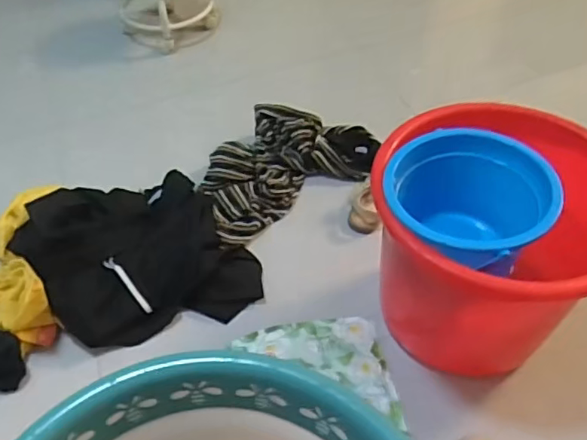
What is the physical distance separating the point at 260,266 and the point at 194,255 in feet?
0.405

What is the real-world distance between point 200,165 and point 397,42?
1.310 m

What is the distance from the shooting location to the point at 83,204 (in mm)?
990

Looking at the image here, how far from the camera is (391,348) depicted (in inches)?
35.49

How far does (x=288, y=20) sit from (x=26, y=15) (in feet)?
2.971

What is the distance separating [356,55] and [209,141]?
3.518 ft

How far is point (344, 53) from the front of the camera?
7.115ft

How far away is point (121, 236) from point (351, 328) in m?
0.430

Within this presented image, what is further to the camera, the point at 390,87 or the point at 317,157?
the point at 390,87

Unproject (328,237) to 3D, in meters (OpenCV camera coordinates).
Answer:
(0.067, 0.034, 1.084)

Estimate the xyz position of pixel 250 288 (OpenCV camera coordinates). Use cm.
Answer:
(-7.6, 12.0, 97.6)

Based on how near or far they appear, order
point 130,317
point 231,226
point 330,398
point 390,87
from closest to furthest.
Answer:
1. point 330,398
2. point 130,317
3. point 231,226
4. point 390,87

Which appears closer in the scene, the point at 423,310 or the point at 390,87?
the point at 423,310

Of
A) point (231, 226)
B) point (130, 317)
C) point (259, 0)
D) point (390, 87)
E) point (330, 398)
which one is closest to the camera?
point (330, 398)

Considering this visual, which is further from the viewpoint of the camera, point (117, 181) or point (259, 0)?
point (259, 0)

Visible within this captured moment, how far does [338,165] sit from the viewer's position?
1152 mm

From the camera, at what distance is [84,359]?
0.887 metres

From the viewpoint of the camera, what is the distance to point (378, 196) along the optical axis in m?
0.733

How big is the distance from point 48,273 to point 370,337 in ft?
1.767

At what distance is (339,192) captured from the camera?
3.692 feet

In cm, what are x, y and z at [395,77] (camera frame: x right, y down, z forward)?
(42.4, -59.0, 233.5)

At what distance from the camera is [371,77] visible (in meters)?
2.313

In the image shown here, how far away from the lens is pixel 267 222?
108.6 centimetres
